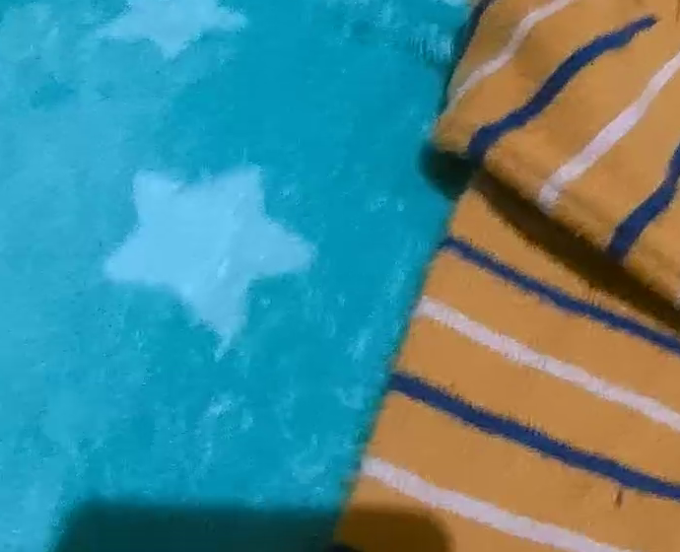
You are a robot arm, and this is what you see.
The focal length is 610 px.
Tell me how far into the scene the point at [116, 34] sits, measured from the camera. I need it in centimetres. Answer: ~21.7 cm
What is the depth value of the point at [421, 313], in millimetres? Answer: ~145 mm
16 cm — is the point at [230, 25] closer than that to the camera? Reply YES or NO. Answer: NO
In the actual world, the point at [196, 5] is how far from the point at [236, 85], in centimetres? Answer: ~5.8 cm
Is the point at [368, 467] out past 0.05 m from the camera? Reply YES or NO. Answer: YES
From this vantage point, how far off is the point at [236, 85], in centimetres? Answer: ~19.8 cm
